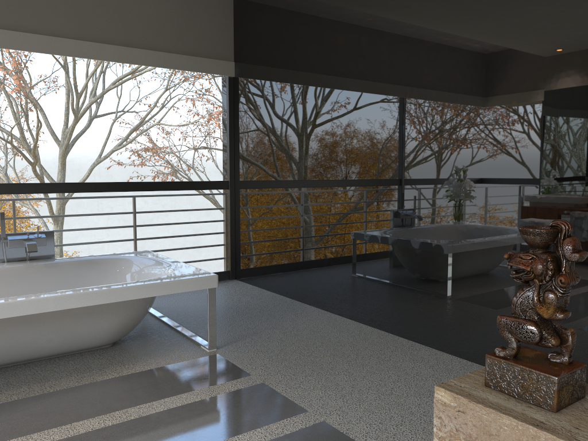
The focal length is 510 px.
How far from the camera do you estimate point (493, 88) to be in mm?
2938

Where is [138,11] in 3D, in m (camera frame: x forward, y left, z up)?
(4.77, 1.46, 1.91)

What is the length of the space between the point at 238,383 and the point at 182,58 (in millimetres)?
3420

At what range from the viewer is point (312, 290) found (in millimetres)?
4461

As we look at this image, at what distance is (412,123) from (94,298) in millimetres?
2289

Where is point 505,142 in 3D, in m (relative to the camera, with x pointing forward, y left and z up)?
(2.89, -1.20, 0.42)

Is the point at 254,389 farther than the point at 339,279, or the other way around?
the point at 339,279

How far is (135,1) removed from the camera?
15.6 feet

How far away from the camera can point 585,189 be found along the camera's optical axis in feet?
8.37

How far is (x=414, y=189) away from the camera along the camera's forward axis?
11.3 ft

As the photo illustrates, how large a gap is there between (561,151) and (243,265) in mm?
3508

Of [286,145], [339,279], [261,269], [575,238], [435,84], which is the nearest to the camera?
[575,238]

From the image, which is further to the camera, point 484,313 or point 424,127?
point 424,127

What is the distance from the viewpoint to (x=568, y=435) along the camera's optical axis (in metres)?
0.92

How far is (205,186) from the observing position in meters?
5.32

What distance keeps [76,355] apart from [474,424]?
114 inches

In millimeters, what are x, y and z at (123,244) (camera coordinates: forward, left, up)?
(6431, 2157, -365)

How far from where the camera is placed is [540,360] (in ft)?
3.56

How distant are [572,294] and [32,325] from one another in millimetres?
2969

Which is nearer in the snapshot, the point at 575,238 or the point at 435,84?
the point at 575,238

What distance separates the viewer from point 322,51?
4.18 metres

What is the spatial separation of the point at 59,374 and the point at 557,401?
2.77 metres

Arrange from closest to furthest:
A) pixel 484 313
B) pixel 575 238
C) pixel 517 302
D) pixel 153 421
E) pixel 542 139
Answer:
pixel 575 238 < pixel 517 302 < pixel 153 421 < pixel 542 139 < pixel 484 313
